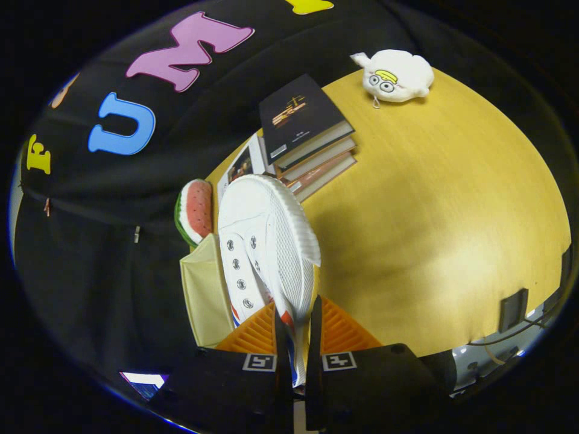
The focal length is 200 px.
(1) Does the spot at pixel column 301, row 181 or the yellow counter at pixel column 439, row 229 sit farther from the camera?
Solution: the spot at pixel column 301, row 181
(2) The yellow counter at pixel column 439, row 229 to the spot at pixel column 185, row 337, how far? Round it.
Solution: Approximately 132 cm.
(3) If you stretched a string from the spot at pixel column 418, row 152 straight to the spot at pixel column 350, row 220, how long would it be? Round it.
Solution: approx 21 cm
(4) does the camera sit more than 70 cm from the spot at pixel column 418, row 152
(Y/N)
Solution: N
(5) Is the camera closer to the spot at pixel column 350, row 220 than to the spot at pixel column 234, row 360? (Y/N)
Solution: N
